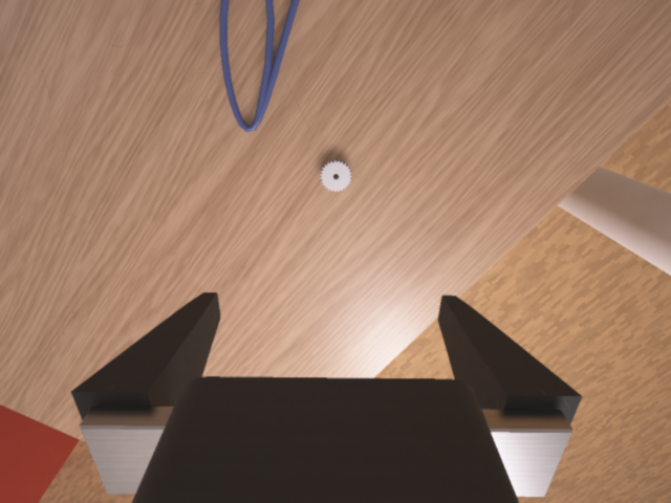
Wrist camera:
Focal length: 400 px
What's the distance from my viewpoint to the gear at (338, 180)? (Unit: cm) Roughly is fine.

It's about 40 cm away.

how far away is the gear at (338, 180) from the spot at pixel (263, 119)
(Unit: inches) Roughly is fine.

Roughly 4 in.

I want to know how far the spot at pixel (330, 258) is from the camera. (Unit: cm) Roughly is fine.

Its depth is about 45 cm.

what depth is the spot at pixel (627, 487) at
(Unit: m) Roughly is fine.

I'd estimate 1.70 m.

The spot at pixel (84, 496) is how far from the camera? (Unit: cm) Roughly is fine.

Depth: 166 cm.

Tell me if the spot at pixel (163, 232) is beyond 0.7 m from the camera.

no

